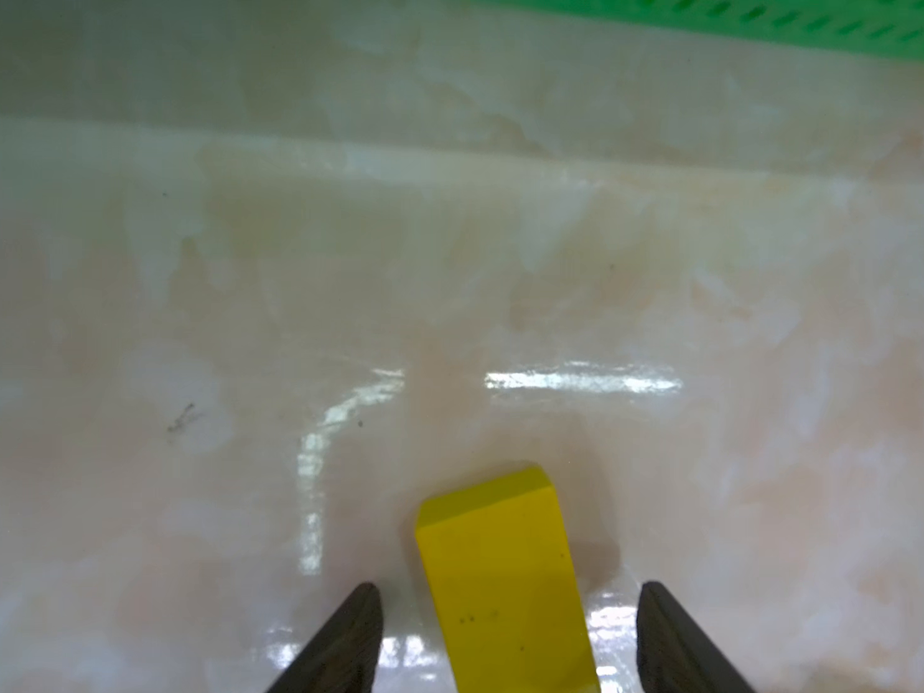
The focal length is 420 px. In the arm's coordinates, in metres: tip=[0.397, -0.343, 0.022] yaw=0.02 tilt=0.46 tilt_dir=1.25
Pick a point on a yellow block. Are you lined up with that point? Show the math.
Yellow block: pixel (492, 517)
Where the gripper would land: (513, 602)
Offset right in the picture ≈ -0.006 m
Offset up in the picture ≈ 0.022 m
Picture right, in the arm's axes = (cos(yaw), sin(yaw)) = (cos(0.02), sin(0.02)) = (1.000, 0.020)
Picture up, in the arm's axes = (-sin(yaw), cos(yaw)) = (-0.020, 1.000)
Move = offset right * picture right + offset up * picture up = -0.006 * (1.000, 0.020) + 0.022 * (-0.020, 1.000) = (-0.006, 0.022) m
Goal = tip + move = (0.397, -0.343) + (-0.006, 0.022) = (0.391, -0.321) m
Length of the move = sqrt((-0.006)^2 + 0.022^2) = 0.023 m
Lined up (within 0.02 m)? 0.023 >= 0.02, so no
